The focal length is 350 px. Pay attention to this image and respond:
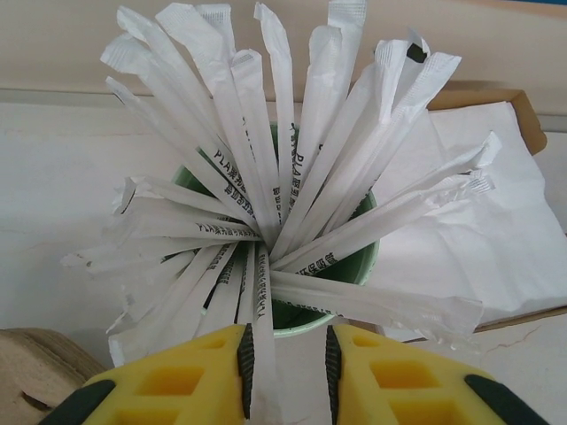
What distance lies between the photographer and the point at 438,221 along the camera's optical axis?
0.30m

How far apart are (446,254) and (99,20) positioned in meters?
0.34

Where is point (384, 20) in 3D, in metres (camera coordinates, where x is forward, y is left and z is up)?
(0.289, -0.084, 0.160)

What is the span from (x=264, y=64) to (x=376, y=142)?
0.06m

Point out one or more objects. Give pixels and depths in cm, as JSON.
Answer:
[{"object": "napkins", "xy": [478, 221], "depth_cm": 30.2}, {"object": "green cup", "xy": [306, 317], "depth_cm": 16.5}, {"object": "cardboard box", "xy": [524, 119], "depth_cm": 34.1}]

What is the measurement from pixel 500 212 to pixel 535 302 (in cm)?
7.9

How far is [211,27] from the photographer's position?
0.13 meters

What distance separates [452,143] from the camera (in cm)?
32.4

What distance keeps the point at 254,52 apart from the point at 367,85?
47 mm

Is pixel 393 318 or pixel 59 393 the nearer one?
pixel 393 318

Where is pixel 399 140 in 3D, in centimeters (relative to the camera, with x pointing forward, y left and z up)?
(14.5, -4.8, 3.0)

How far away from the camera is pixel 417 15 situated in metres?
0.28

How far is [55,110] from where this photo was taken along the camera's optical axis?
336 millimetres

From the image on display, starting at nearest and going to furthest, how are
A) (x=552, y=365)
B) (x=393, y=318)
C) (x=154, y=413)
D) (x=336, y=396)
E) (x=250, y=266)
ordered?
(x=154, y=413) < (x=336, y=396) < (x=393, y=318) < (x=250, y=266) < (x=552, y=365)

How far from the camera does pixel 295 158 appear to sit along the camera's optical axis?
182mm

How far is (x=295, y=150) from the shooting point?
182mm

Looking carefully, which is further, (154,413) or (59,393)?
(59,393)

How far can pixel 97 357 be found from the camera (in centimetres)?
27.2
